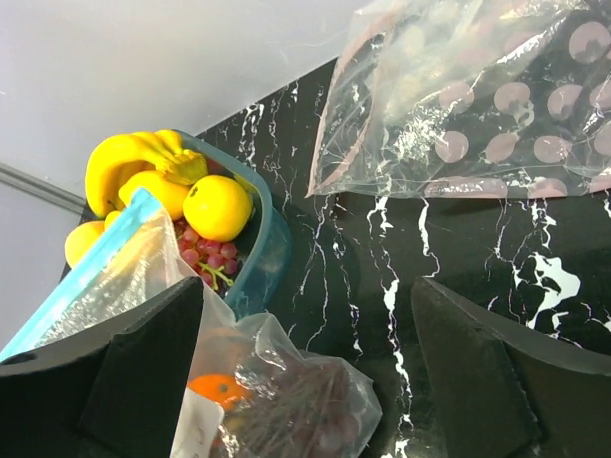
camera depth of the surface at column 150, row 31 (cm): 52
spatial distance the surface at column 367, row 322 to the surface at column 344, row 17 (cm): 38
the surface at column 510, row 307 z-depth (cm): 28
